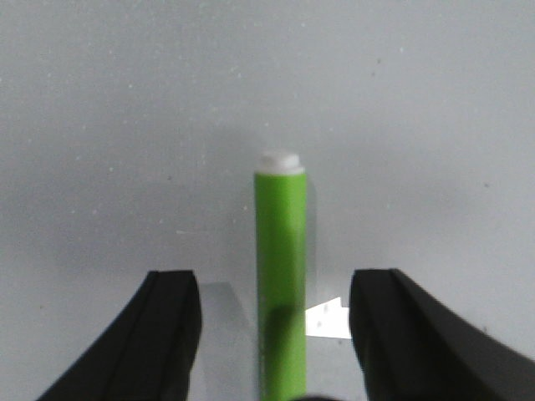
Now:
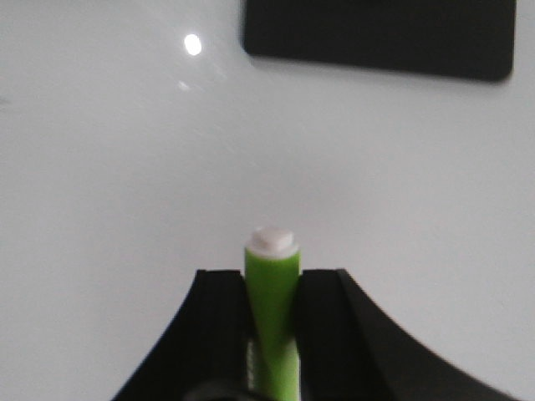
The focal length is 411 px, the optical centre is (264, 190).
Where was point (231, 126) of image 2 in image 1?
out of view
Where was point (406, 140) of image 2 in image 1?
out of view
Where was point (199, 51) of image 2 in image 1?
out of view
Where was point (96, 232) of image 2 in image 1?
out of view
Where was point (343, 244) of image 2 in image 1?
[205, 118]
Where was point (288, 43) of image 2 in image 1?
out of view
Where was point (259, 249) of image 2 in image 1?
moved
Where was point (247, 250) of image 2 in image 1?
moved
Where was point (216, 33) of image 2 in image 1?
out of view
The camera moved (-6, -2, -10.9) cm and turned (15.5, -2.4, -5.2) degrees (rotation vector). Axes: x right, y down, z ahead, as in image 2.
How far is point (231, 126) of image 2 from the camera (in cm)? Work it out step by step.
Match in image 1: out of view, so can't triangulate
Depth ≈ 25.5 cm
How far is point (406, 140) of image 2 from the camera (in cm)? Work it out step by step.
Match in image 1: out of view, so can't triangulate
Depth ≈ 24.9 cm
